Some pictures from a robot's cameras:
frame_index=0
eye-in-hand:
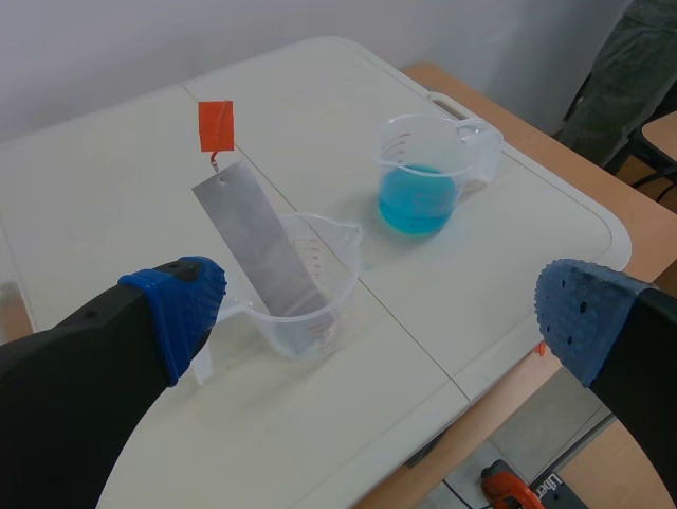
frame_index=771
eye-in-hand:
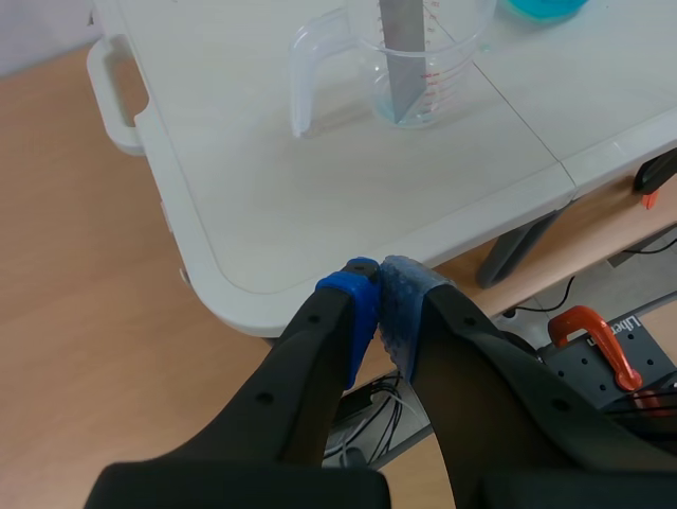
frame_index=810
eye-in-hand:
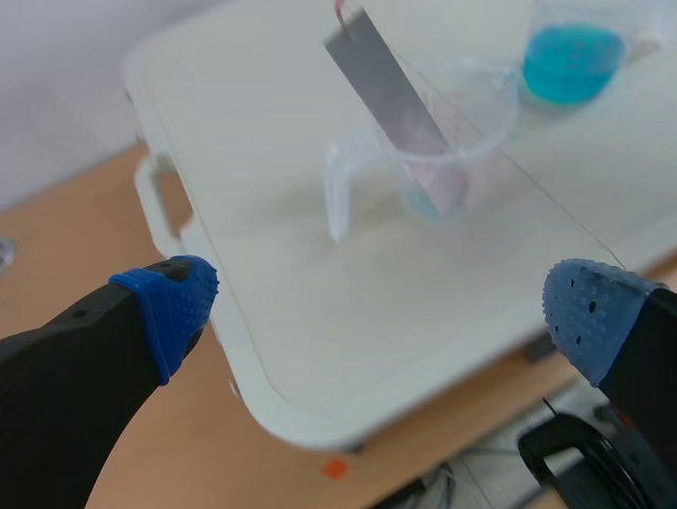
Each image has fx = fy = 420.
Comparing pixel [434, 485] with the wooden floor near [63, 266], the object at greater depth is pixel [434, 485].
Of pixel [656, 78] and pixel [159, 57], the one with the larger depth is pixel [159, 57].
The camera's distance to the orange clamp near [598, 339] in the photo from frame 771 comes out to 43.7 cm.
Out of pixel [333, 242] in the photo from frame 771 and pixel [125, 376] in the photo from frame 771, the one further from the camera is pixel [125, 376] in the photo from frame 771.
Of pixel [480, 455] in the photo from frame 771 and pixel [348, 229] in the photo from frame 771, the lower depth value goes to pixel [480, 455] in the photo from frame 771.
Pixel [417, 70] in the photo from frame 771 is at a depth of 27.9 cm.
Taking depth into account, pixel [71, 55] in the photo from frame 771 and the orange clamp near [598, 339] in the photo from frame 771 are 91.5 cm apart.
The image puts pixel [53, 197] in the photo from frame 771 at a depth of 60.8 cm.
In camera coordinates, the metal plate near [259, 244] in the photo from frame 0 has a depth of 30.5 cm.
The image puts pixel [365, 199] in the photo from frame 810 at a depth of 35.0 cm.
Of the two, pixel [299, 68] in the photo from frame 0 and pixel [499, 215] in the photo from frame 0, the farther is pixel [299, 68] in the photo from frame 0.
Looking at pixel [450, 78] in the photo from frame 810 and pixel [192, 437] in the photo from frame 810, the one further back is pixel [192, 437] in the photo from frame 810.
